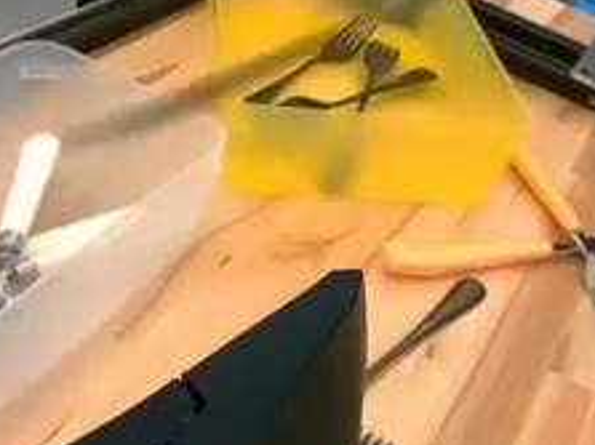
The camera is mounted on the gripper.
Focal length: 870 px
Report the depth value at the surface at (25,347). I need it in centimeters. 37.3
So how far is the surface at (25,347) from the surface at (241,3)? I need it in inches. 14.5
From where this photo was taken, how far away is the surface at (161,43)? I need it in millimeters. 621
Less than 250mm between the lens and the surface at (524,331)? No.
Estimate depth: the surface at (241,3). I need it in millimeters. 665
